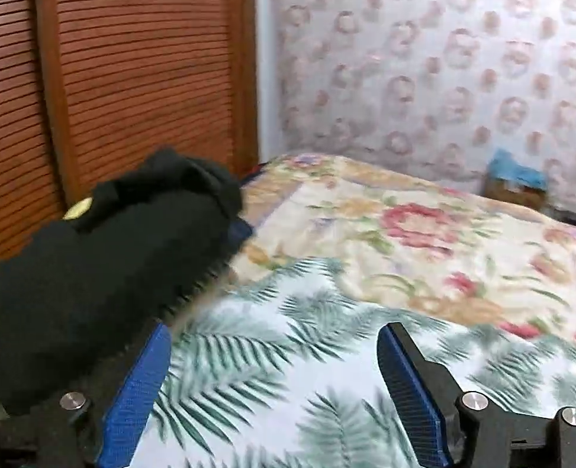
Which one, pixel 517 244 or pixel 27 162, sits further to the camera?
pixel 517 244

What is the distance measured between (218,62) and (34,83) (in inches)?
23.74

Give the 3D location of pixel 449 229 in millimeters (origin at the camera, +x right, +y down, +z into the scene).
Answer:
(452, -11, 965)

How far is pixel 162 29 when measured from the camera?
81.7 cm

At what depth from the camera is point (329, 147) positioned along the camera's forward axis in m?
2.021

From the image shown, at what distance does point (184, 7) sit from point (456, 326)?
3.352 feet

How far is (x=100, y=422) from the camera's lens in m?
0.065

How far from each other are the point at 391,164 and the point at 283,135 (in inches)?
25.60

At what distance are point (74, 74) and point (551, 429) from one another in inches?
34.39

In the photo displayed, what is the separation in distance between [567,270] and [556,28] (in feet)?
3.992

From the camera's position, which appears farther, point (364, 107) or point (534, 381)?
point (364, 107)

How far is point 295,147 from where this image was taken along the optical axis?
2118mm

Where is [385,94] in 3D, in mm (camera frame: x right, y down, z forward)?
(500, -709, 1750)

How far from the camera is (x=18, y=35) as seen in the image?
19.94 inches

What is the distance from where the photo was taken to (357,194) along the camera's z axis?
1.107 meters

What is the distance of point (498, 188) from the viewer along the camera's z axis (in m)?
1.479

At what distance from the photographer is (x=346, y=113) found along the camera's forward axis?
6.213 ft

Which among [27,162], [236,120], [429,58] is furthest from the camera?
[429,58]

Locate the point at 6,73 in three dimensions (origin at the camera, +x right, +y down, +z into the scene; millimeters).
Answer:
(-549, -318, 516)

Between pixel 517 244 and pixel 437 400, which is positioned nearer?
pixel 437 400

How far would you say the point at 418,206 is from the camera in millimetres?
1072

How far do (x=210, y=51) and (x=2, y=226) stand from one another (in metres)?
0.762

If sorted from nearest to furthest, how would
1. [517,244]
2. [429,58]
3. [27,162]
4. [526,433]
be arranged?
[526,433] < [27,162] < [517,244] < [429,58]
